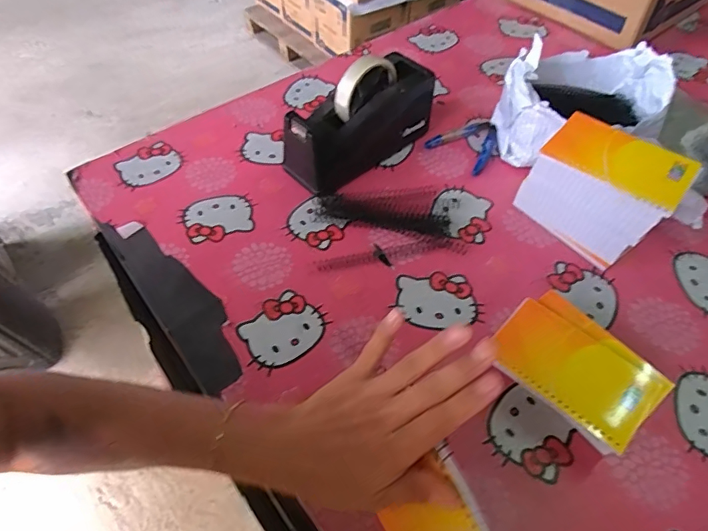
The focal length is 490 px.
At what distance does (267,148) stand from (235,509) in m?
0.95

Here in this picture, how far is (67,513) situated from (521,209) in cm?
130.3

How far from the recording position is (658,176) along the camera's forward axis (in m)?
0.47

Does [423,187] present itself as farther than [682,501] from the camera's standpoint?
Yes

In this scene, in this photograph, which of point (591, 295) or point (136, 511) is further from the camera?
point (136, 511)

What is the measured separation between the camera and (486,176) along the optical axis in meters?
0.64

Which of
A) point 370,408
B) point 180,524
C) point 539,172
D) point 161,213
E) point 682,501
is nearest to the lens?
point 370,408

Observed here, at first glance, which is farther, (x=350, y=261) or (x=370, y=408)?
(x=350, y=261)

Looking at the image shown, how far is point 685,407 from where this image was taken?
1.477 feet

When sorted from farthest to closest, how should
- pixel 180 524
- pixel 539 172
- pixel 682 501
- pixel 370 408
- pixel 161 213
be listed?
pixel 180 524 → pixel 161 213 → pixel 539 172 → pixel 682 501 → pixel 370 408

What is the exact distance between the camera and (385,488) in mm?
325

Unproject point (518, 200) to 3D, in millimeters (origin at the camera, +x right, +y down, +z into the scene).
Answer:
(199, -78, 592)

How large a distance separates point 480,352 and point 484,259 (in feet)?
0.85

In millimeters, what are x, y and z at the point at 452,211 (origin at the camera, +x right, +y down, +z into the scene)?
(119, -66, 597)

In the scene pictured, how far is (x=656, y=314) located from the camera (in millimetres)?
513

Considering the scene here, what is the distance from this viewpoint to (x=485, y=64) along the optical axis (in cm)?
80.3

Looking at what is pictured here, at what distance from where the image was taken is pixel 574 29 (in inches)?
34.23

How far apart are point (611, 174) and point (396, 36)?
1.734ft

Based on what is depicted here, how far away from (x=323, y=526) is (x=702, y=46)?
0.98 metres

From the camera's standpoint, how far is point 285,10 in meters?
2.53

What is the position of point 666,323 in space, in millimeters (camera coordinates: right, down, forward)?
(323, 59, 507)

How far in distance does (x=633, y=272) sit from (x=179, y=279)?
1.648ft

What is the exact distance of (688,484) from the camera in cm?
41.3
